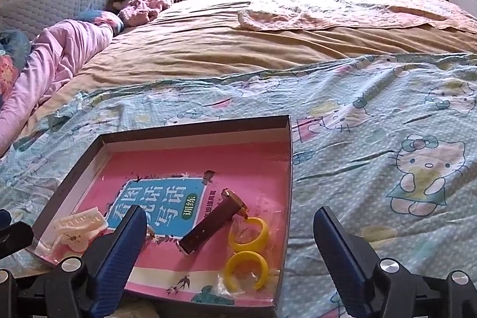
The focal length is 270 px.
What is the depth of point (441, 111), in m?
0.295
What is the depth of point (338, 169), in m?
0.281
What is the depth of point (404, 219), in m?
0.207
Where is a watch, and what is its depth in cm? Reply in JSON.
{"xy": [210, 226], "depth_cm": 21.8}
